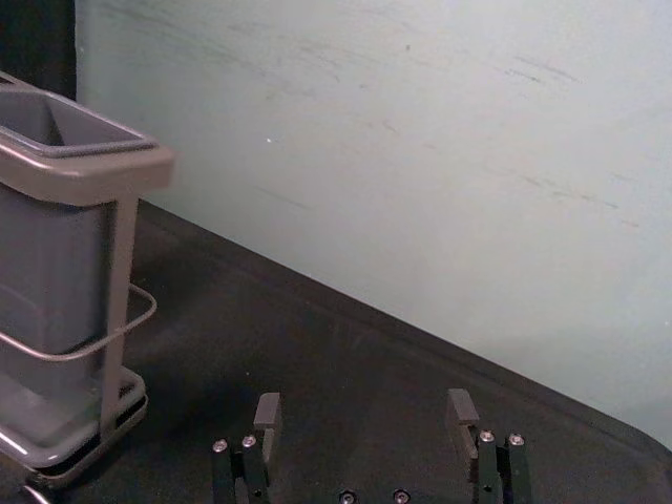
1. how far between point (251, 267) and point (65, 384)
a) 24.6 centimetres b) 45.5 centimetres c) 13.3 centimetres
a) 24.6 centimetres
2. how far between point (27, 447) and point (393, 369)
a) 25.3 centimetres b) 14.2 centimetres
a) 25.3 centimetres
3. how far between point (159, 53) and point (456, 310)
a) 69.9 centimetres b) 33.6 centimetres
a) 69.9 centimetres
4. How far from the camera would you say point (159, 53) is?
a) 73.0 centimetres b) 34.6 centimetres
a) 73.0 centimetres
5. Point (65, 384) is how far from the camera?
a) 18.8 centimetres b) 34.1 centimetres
a) 18.8 centimetres
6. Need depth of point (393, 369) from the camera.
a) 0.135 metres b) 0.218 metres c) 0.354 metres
c) 0.354 metres
